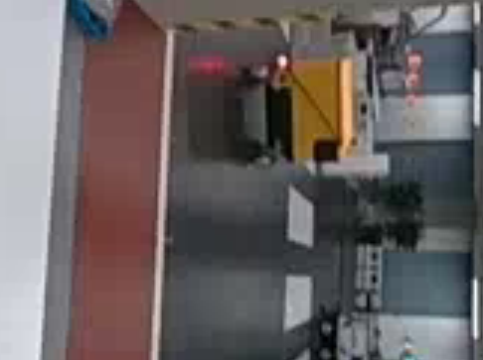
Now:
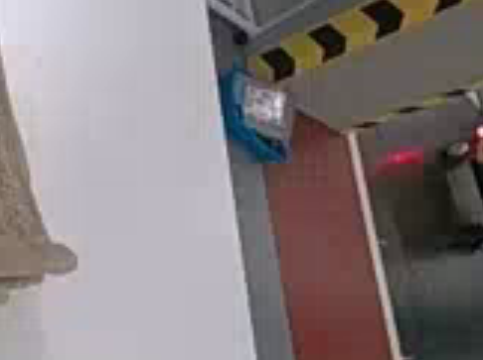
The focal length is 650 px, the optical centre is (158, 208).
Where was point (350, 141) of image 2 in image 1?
[168, 39]
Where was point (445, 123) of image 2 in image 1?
[256, 46]
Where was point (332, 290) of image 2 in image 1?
[120, 167]
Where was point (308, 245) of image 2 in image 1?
[108, 123]
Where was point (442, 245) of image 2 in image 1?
[223, 153]
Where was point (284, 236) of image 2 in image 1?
[89, 109]
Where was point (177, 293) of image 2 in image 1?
[14, 93]
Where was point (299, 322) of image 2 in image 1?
[84, 189]
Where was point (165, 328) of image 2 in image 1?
[3, 112]
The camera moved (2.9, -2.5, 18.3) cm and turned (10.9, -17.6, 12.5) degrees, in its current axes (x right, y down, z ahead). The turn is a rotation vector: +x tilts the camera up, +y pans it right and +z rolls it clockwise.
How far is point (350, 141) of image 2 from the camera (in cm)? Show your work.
Match in image 1: (168, 39)
Lens distortion: small
Without the rotation = (168, 39) rotated by (-10.9, 17.6, -12.5) degrees = (346, 141)
Parallax in x = 346 - 350 = -4 px, too small to triangulate
Depth by eye ~ 307.2 cm
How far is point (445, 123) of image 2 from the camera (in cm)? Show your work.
Match in image 1: (256, 46)
Lens distortion: small
Without the rotation = (256, 46) rotated by (-10.9, 17.6, -12.5) degrees = (441, 123)
Parallax in x = 441 - 445 = -4 px, too small to triangulate
Depth by eye ~ 478.2 cm
